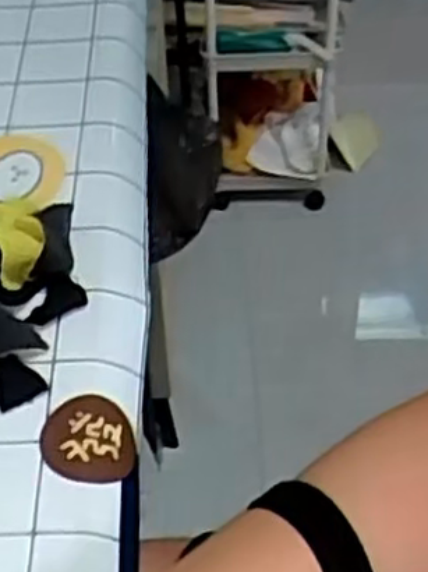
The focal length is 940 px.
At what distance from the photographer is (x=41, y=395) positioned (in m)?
0.463

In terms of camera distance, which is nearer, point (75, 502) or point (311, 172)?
point (75, 502)

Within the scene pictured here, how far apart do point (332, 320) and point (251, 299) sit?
0.173m

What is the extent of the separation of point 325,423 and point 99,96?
1.284 metres

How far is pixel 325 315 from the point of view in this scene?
1824mm

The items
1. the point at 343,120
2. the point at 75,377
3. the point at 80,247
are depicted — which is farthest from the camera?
the point at 343,120

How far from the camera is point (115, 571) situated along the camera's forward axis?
407mm

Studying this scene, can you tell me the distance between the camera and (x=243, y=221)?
171.0cm

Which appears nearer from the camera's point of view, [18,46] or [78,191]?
[78,191]

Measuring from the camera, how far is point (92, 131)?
61.4 centimetres

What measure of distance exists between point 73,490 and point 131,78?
0.341m

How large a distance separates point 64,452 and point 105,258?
13.2 cm

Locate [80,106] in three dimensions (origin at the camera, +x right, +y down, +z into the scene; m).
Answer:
(-0.090, -0.120, 0.634)

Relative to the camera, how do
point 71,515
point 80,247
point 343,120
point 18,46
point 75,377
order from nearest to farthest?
point 71,515, point 75,377, point 80,247, point 18,46, point 343,120

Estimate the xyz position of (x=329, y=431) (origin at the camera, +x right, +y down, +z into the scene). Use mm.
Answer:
(225, 284, 1835)

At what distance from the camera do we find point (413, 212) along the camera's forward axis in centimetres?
184.3

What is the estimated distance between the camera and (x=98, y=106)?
2.089ft

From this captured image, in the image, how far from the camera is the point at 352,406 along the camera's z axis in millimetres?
1850

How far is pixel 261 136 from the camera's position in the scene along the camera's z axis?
1642 millimetres

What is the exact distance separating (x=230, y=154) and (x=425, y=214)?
438 millimetres

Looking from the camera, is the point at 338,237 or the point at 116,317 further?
the point at 338,237

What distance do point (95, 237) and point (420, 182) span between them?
4.554 ft

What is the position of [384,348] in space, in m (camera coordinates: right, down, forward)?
(0.332, 0.122, 1.852)
